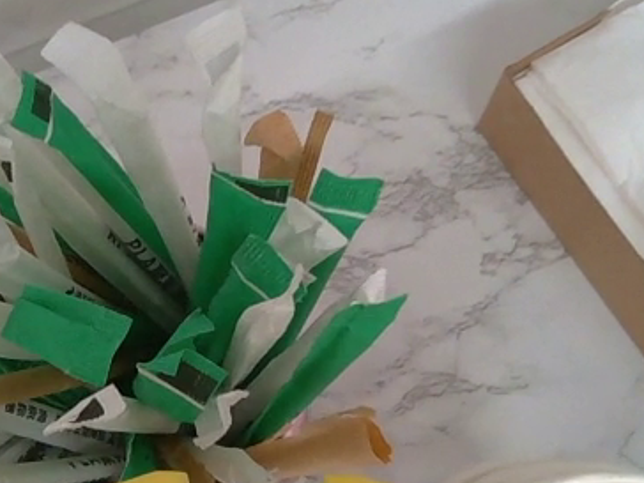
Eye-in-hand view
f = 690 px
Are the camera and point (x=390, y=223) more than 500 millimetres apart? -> No.
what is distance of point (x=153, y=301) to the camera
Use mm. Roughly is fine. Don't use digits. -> One hundred sixty-five millimetres.
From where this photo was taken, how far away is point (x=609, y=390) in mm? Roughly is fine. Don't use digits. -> Three hundred thirty-seven millimetres.
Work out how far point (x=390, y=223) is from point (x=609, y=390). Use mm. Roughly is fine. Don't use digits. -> One hundred thirty-one millimetres.
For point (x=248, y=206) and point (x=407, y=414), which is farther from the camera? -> Point (x=407, y=414).
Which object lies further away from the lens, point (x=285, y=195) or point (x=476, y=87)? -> Point (x=476, y=87).
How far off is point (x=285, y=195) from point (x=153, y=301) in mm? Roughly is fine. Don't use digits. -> Sixty-two millimetres.
